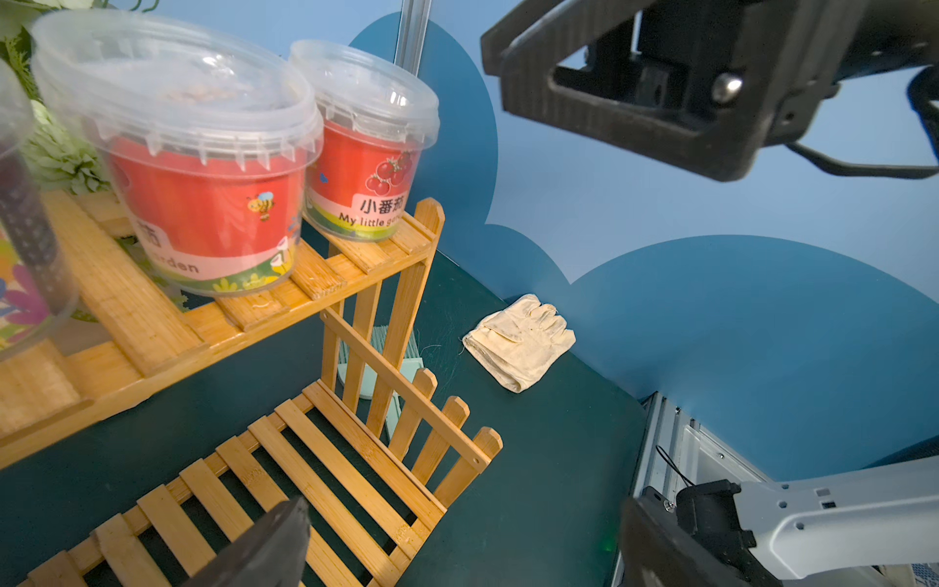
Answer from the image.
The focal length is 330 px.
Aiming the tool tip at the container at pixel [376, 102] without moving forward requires 36 mm to the left and 102 mm up.
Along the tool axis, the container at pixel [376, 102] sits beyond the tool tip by 100 mm.
